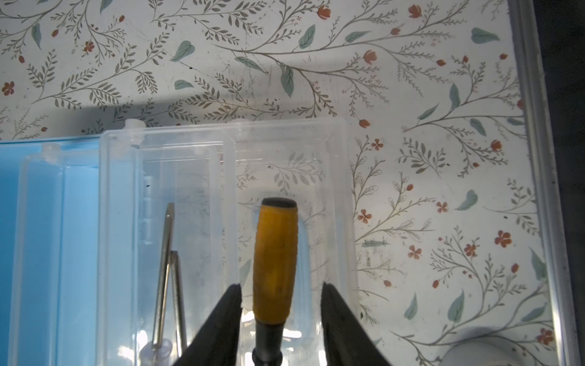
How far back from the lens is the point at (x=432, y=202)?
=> 22.2cm
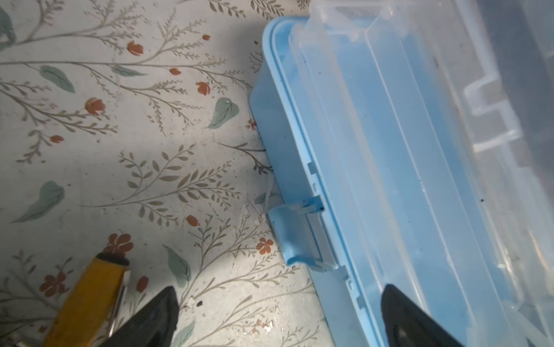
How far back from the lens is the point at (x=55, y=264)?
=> 13.1cm
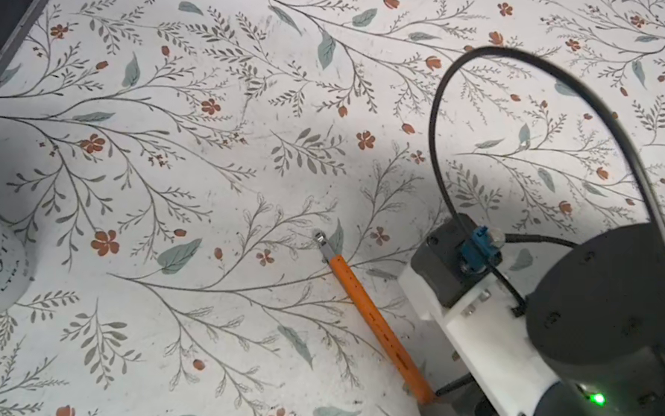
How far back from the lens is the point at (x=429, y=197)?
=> 40.0cm
